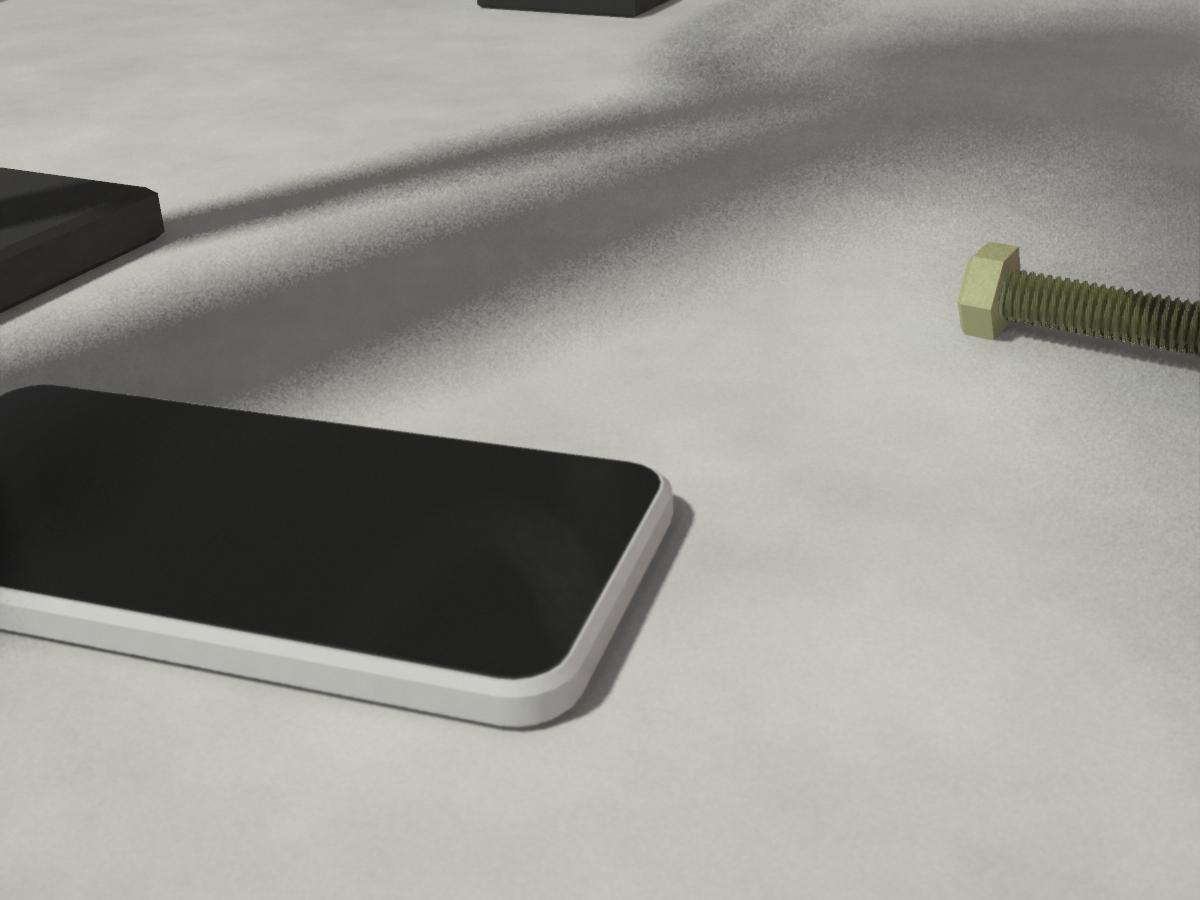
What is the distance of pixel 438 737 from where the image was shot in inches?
7.57

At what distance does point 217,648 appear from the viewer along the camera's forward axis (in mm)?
202

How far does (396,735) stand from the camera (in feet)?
0.633

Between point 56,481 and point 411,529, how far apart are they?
68mm

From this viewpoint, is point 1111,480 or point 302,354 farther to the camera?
point 302,354

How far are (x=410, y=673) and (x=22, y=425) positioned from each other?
0.115 meters

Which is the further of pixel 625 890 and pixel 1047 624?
pixel 1047 624

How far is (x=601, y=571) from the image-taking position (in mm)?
213

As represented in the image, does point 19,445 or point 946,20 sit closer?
point 19,445

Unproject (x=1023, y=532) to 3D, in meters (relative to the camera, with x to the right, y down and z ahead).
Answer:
(0.073, 0.014, 0.236)

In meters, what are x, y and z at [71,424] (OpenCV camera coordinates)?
(-0.102, -0.005, 0.262)

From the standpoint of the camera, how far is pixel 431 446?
0.251 m

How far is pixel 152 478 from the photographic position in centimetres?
24.3

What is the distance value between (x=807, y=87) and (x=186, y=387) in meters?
0.299

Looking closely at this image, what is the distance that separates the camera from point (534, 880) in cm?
16.8

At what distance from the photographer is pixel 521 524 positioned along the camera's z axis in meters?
0.226

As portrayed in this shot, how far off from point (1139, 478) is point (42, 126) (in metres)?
0.400
